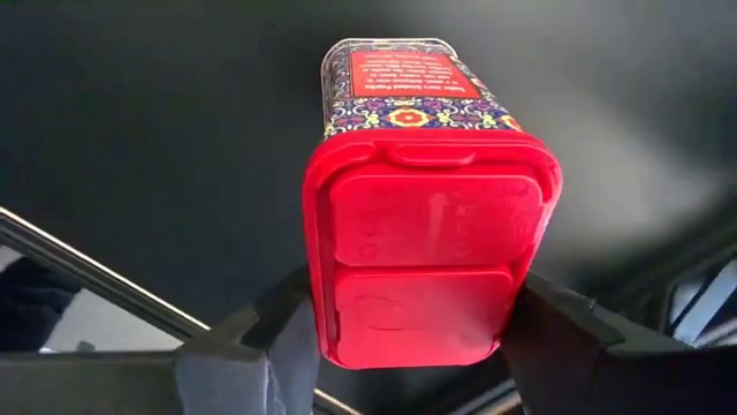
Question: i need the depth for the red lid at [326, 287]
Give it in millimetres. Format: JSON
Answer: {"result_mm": 83}

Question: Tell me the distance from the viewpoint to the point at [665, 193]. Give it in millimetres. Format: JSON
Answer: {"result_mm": 202}

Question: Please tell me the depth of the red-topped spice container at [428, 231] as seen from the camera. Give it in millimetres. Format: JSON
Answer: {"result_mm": 74}

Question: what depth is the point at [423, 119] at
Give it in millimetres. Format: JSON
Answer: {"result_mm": 76}

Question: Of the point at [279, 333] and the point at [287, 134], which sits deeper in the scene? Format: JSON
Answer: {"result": "point at [287, 134]"}

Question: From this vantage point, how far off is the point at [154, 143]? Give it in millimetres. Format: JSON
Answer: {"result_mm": 182}

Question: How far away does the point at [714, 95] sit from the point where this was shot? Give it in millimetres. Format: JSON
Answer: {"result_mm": 176}

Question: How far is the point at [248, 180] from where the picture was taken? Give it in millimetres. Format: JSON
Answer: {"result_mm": 193}

